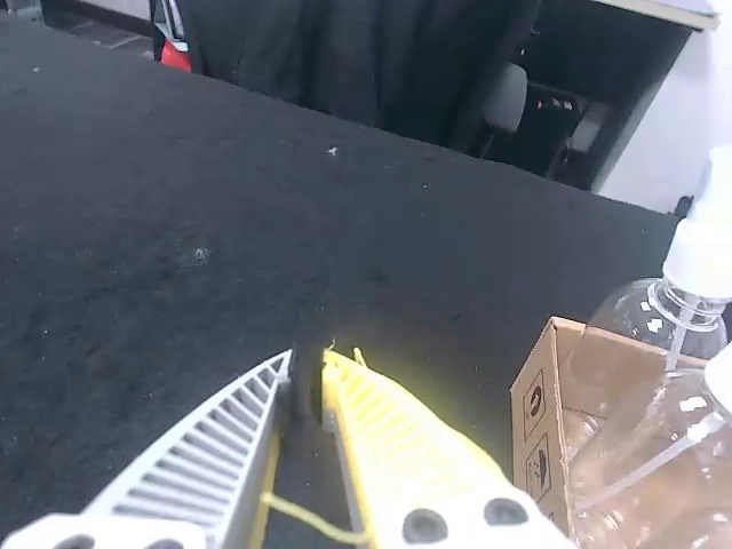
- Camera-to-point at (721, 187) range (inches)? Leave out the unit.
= 5.6
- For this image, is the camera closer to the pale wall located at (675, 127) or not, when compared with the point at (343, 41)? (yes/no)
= No
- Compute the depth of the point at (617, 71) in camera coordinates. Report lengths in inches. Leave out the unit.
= 63.6
